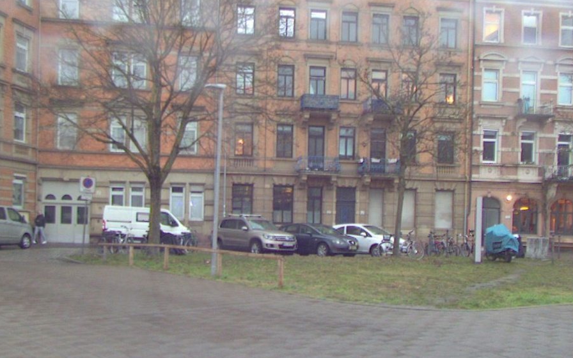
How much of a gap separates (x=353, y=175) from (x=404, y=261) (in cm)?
1705

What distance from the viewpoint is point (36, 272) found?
15.3m

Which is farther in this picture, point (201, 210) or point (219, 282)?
point (201, 210)

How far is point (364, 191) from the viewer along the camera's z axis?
1559 inches

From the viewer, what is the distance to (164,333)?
305 inches

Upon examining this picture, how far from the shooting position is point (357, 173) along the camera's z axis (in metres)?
39.4

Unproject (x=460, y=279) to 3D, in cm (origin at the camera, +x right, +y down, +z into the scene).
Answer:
(459, 259, 1728)

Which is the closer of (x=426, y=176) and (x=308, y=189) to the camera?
(x=426, y=176)

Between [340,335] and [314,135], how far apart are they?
103 feet

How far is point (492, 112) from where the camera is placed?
41.4 m

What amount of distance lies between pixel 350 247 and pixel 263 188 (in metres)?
13.5

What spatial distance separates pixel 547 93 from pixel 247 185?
19849 millimetres

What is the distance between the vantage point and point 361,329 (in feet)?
28.4

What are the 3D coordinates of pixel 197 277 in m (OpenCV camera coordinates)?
(-2.10, 2.25, 14.79)

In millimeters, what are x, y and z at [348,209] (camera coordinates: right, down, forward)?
(3757, 1854, 39525)

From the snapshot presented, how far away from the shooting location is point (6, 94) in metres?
33.2

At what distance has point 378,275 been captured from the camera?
17.1 meters

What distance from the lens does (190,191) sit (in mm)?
37476

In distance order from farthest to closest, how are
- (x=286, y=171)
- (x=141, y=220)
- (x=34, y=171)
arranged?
(x=286, y=171), (x=34, y=171), (x=141, y=220)

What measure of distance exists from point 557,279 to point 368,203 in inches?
849

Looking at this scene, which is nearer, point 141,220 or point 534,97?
point 141,220

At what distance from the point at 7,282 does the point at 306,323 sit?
299 inches

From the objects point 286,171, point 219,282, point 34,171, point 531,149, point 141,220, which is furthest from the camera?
point 531,149
